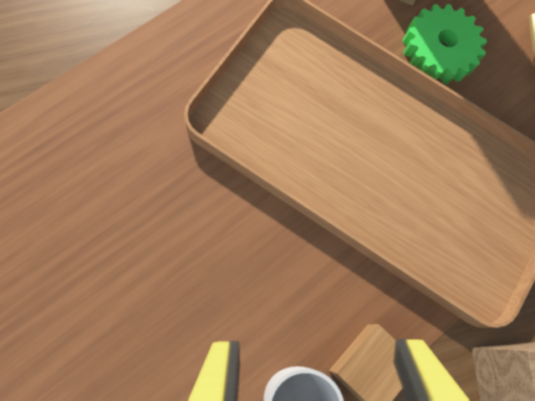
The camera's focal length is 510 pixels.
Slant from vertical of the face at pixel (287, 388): 90 degrees
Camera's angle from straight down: 16 degrees
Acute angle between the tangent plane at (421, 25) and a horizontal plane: 1 degree
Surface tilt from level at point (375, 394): 0 degrees
